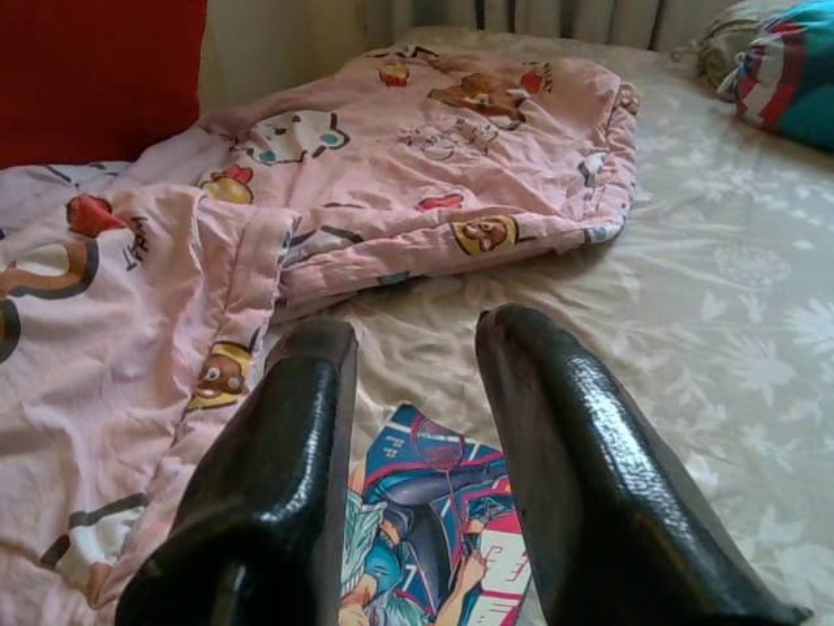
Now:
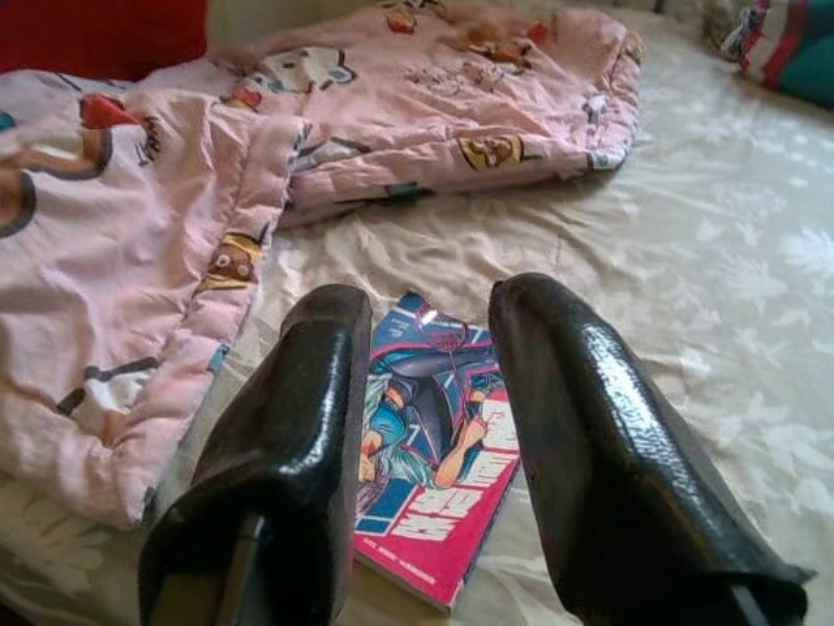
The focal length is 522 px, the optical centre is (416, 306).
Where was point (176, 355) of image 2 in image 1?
[165, 491]
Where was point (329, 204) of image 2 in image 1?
[320, 299]
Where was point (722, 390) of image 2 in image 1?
[731, 506]
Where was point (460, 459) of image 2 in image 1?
[459, 607]
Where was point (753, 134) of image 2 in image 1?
[755, 189]
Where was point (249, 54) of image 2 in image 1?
[241, 118]
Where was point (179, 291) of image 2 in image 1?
[168, 410]
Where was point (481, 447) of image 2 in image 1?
[480, 591]
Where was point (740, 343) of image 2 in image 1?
[749, 445]
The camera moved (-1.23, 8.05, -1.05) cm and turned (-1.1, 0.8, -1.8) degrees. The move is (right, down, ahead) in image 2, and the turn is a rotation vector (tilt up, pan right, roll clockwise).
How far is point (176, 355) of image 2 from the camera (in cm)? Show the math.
Match in image 1: (165, 491)
Lens distortion: small
Corrected for the turn = (165, 491) rotated by (1.1, -0.8, 1.8) degrees = (152, 473)
Shift in y = 473 - 355 = 118 px
Pixels from centre = 473 - 306 = 167 px
Depth = (focal length · move down - pixels from centre · move ahead) / shift = (522 · 8.05 - 167 · (-1.05)) / 118 = (4202.1 - (-175.35)) / 118 = 4377.45 / 118 = 37.1 cm
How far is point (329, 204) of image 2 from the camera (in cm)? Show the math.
Match in image 1: (320, 299)
Lens distortion: small
Corrected for the turn = (320, 299) rotated by (1.1, -0.8, 1.8) degrees = (313, 286)
Shift in y = 286 - 204 = 82 px
Pixels from centre = 286 - 306 = -20 px
Depth = (focal length · move down - pixels from centre · move ahead) / shift = (522 · 8.05 - (-20) · (-1.05)) / 82 = (4202.1 - 21) / 82 = 4181.1 / 82 = 51.0 cm
